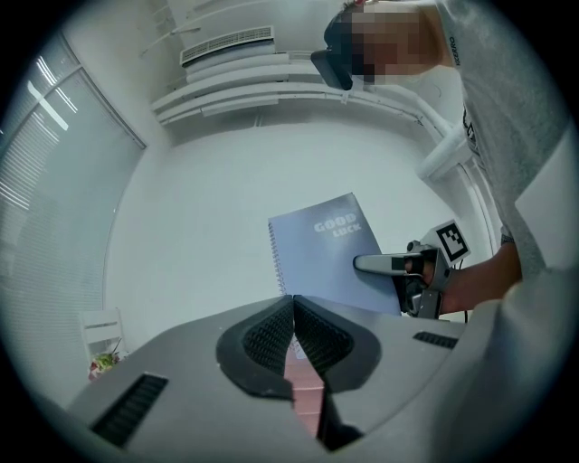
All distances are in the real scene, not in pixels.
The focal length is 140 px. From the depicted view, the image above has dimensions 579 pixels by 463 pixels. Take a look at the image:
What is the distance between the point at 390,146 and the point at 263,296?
1810 mm

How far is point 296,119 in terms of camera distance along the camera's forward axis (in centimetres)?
127.3

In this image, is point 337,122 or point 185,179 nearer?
point 185,179

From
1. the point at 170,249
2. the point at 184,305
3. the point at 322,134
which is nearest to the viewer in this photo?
the point at 184,305

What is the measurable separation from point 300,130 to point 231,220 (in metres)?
1.109

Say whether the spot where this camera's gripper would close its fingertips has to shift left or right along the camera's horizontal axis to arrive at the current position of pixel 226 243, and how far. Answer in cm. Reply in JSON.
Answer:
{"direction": "left", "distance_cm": 40.1}

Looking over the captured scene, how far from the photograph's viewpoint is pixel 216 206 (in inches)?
35.88

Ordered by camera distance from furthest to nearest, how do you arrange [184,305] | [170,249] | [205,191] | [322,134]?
[322,134] > [205,191] > [170,249] > [184,305]

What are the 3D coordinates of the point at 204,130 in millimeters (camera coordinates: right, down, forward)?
(-1011, -1165, 1256)

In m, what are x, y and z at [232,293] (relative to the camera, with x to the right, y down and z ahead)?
(-0.323, 0.367, 0.696)

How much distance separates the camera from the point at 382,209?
35.51 inches

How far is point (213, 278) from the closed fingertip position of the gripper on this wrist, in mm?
802

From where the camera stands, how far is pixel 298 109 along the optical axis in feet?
4.450

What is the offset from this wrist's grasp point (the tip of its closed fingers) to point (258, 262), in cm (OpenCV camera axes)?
(-18.8, 14.4, 65.7)

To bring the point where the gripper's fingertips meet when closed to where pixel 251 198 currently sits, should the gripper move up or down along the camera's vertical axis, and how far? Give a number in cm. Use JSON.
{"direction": "up", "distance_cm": 26.7}

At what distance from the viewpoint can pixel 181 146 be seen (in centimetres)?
116.9

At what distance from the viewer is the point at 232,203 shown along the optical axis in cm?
92.0

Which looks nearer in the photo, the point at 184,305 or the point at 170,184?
the point at 184,305

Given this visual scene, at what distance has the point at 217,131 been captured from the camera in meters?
1.236

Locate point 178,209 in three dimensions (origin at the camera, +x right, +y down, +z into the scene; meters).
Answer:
(-0.881, -0.154, 0.909)

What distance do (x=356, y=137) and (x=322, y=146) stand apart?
1.426 feet

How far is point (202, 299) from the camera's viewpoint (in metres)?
0.673

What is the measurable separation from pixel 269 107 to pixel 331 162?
4.000ft

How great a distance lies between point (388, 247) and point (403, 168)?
87.0cm

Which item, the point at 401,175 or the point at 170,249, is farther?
the point at 401,175

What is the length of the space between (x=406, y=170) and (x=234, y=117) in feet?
6.548

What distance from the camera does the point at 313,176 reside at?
0.997m
